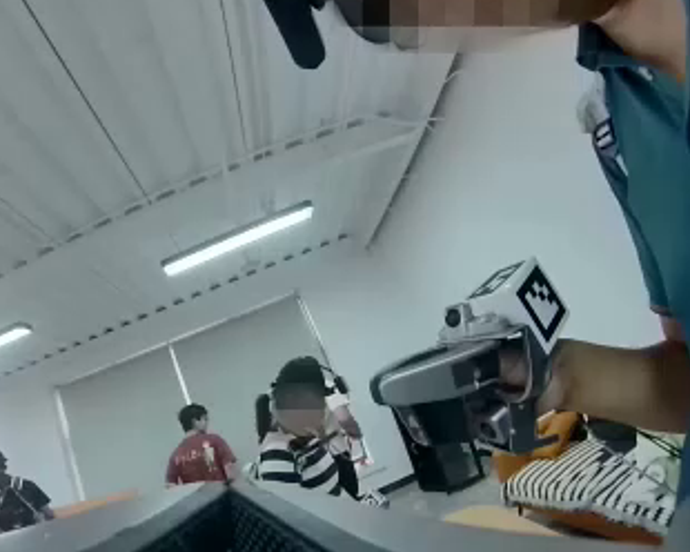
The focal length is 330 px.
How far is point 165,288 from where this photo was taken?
10.221 ft

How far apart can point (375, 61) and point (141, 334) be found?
3581mm

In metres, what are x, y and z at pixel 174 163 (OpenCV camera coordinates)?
(-0.979, -0.714, 1.813)

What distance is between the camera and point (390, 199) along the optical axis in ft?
10.678

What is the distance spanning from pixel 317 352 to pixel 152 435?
222.9 cm

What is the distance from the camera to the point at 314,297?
4063mm

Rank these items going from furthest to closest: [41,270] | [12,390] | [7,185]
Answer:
[12,390] → [41,270] → [7,185]

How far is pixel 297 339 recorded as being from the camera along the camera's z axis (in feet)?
13.009

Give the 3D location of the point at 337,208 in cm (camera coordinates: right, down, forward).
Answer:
(-6.3, -68.3, 347.5)

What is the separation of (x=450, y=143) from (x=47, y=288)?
3.342 m

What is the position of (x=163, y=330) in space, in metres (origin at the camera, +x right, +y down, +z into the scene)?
(-2.088, 0.639, 3.498)

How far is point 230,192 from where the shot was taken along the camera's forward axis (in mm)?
2125

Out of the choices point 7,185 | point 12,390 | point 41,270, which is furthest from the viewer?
point 12,390

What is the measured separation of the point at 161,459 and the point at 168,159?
11.097 feet

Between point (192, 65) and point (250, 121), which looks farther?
point (250, 121)

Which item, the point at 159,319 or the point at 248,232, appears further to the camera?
the point at 159,319

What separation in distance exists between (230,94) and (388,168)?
1.666 m

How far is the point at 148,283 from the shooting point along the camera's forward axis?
2.845 metres

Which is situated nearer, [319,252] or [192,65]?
[192,65]

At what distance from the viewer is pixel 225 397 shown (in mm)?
3574

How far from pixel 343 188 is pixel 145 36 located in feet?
7.294

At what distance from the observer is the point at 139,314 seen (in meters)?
3.335

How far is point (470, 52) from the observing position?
76.63 inches
